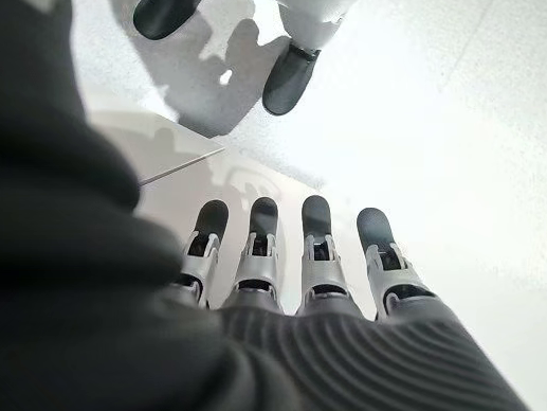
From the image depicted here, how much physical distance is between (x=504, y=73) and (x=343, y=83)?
0.843 feet

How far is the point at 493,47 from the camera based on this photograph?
50.6cm

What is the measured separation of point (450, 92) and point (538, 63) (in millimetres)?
144

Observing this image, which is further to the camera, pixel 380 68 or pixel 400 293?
pixel 380 68

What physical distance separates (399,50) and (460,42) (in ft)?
0.314

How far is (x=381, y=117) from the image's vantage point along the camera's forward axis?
527mm

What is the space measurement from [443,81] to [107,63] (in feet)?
1.794

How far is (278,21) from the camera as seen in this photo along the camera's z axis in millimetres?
496

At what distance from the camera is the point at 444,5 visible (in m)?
0.493

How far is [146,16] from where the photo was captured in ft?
1.496

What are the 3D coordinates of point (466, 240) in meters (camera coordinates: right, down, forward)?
(0.342, 0.063, 0.568)

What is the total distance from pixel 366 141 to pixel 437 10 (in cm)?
22.0

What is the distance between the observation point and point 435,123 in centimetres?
53.0

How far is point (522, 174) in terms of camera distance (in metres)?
0.547

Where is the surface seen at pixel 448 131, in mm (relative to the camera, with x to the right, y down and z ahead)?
(290, -122, 534)

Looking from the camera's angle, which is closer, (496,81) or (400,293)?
(400,293)

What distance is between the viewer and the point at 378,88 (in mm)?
518

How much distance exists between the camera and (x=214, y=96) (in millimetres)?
517

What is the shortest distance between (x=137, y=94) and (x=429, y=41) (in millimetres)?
477

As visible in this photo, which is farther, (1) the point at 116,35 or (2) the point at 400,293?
(1) the point at 116,35

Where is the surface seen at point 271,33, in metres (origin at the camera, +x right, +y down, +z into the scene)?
(-0.004, -0.271, 0.499)
